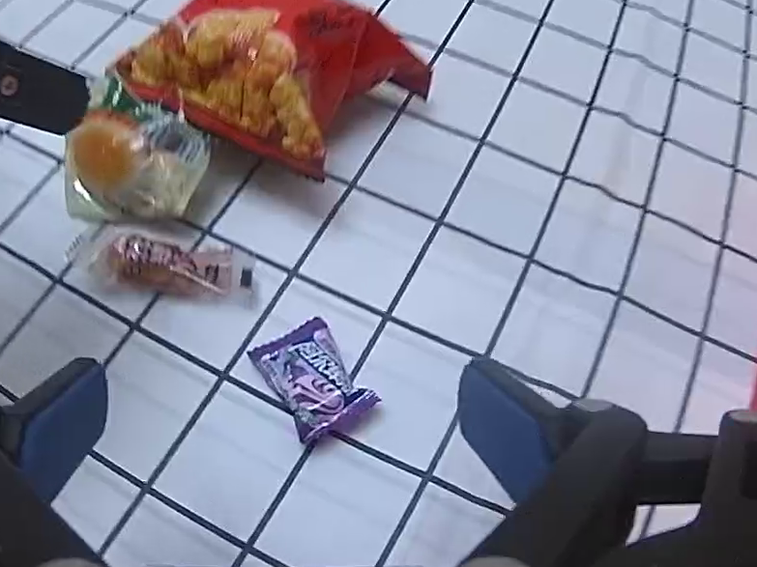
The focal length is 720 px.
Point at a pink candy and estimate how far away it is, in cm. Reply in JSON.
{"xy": [171, 266], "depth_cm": 25.7}
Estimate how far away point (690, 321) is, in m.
0.245
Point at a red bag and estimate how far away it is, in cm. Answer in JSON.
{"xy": [282, 68], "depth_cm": 24.6}
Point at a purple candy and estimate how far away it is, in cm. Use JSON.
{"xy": [316, 382], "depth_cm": 23.2}
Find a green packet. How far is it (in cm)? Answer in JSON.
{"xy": [132, 164], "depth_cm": 26.1}
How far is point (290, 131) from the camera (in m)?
0.248
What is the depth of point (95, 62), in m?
0.341
